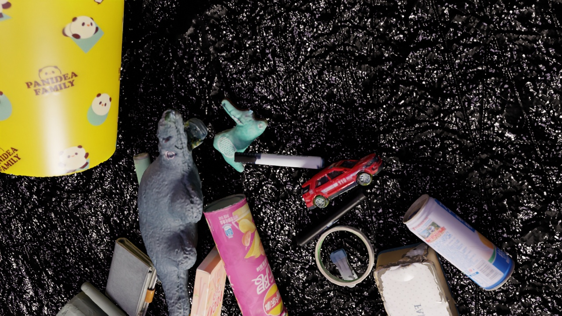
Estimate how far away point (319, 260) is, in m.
0.583
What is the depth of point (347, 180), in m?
0.526
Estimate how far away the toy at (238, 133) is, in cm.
59.2
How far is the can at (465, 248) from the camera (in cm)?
52.0
